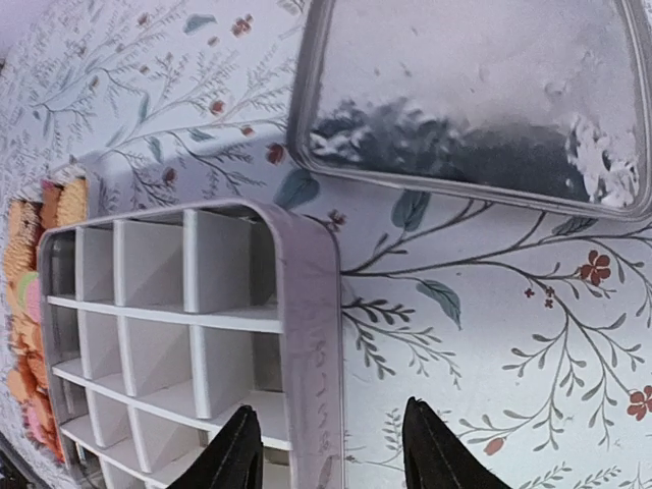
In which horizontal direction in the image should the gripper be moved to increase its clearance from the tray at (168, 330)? Right.
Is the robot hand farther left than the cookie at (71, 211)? No.
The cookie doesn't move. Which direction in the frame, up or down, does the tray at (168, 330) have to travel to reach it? Up.
